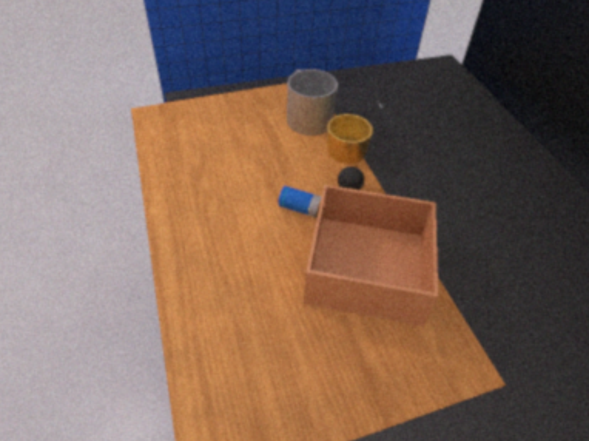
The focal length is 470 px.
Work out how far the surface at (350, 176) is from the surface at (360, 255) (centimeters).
12.5 centimetres

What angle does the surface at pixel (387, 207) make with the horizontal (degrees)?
90°

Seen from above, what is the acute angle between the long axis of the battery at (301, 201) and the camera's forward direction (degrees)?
71°

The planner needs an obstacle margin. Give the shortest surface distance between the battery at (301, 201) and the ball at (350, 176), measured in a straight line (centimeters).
3.9 centimetres

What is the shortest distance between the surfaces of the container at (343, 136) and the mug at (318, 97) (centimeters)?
2.2 centimetres

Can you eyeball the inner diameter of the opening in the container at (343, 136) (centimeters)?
6.8 centimetres

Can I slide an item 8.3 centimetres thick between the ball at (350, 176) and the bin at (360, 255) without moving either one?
no

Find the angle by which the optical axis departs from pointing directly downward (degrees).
40°

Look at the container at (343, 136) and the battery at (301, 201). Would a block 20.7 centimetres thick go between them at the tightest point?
no

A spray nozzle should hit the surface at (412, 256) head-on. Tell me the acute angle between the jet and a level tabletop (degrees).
87°

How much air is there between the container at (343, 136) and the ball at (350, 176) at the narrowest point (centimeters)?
3.4 centimetres

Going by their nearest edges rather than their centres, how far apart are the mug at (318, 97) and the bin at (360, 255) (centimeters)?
19.1 centimetres

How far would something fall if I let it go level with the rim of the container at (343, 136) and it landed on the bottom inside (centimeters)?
4.3 centimetres

